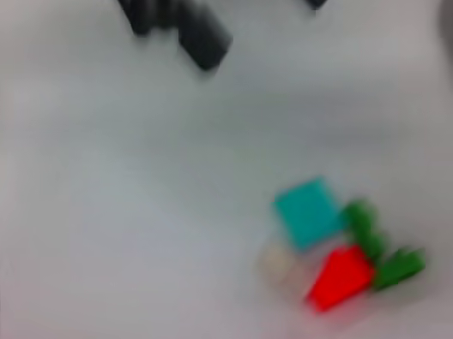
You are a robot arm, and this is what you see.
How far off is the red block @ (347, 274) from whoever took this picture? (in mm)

282

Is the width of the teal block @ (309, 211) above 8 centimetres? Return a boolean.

false

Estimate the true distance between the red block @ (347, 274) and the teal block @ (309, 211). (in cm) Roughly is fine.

4

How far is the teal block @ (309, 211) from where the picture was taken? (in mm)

304

